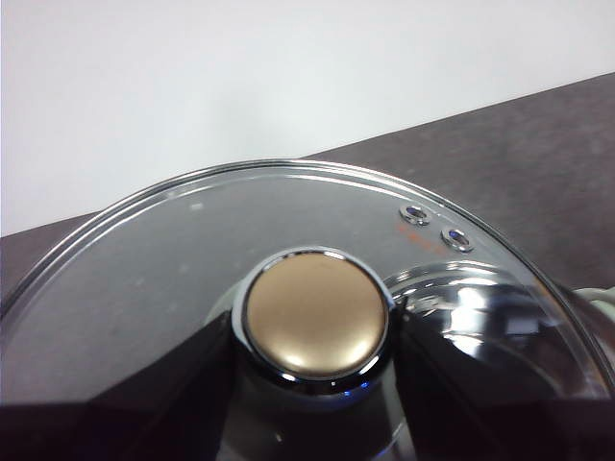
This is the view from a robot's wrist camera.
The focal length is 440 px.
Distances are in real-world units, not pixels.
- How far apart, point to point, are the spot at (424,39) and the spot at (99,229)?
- About 70 centimeters
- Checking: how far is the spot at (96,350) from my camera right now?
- About 15 centimeters
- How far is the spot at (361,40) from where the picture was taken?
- About 71 centimeters
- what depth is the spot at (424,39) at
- About 74 centimeters
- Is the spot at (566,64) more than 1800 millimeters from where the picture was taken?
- Nope
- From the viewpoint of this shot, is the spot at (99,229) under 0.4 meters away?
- Yep
